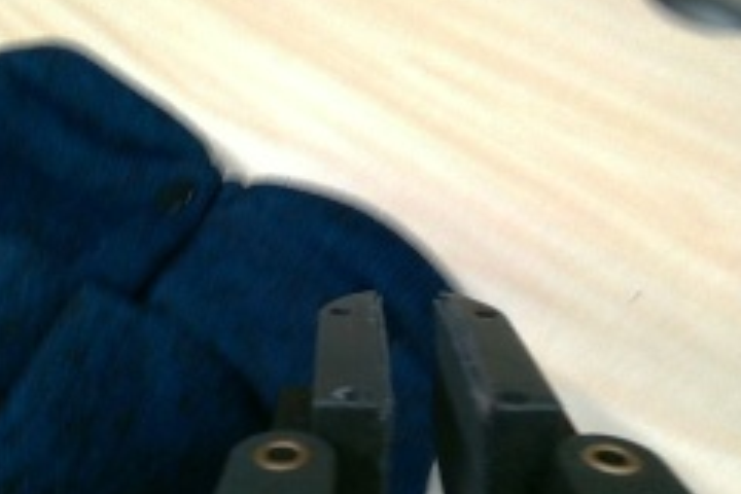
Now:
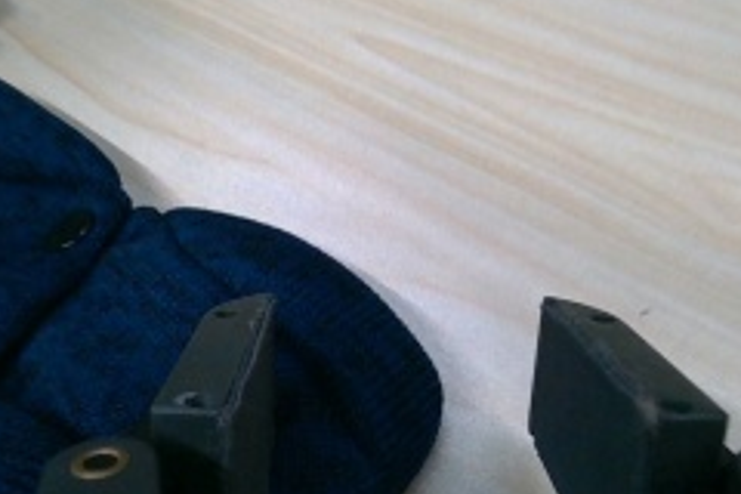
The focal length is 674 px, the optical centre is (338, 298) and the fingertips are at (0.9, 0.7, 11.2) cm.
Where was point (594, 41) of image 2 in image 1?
[604, 78]
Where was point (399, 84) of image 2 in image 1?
[443, 99]
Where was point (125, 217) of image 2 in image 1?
[219, 188]
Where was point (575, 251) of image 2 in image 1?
[584, 243]
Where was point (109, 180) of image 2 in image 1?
[202, 158]
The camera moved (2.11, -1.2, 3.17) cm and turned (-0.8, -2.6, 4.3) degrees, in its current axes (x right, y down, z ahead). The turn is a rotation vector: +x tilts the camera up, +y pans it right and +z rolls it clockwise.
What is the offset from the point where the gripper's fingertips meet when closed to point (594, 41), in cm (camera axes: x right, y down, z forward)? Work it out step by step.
Same point in image 1: (604, 78)
Lens distortion: small
With the camera's turn undone = (604, 78) rotated by (0.8, 2.6, -4.3) degrees = (623, 42)
Shift in x = 623 − 594 = 29 px
Pixels from centre = 623 − 338 = 285 px
Depth = (focal length × move right − pixels from centre × move ahead) / shift = (674 × 2.11 − 285 × 3.17) / 29 = (1422.14 − 903.45) / 29 = 518.69 / 29 = 17.9 cm
Right of the camera = (x − centre x) × depth / focal length = (594 − 338) × 17.9 / 674 = 6.8 cm
Down from the camera = (y − centre y) × depth / focal length = (41 − 298) × 17.9 / 674 = -6.8 cm
Offset = (right, down, depth) − fingertips = (6.8, -6.8, 17.9) − (0.9, 0.7, 11.2) = (5.9, -7.5, 6.7) cm
Between the fingers? no
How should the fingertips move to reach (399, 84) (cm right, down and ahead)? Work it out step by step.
Same point in image 1: (443, 99)
Lens distortion: small
With the camera's turn undone = (443, 99) rotated by (0.8, 2.6, -4.3) degrees = (459, 79)
Shift in x = 459 − 399 = 60 px
Pixels from centre = 459 − 338 = 121 px
Depth = (focal length × move right − pixels from centre × move ahead) / shift = (674 × 2.11 − 121 × 3.17) / 60 = (1422.14 − 383.57) / 60 = 1038.57 / 60 = 17.3 cm
Right of the camera = (x − centre x) × depth / focal length = (399 − 338) × 17.3 / 674 = 1.6 cm
Down from the camera = (y − centre y) × depth / focal length = (84 − 298) × 17.3 / 674 = -5.5 cm
Offset = (right, down, depth) − fingertips = (1.6, -5.5, 17.3) − (0.9, 0.7, 11.2) = (0.7, -6.2, 6.1) cm
Between the fingers? no
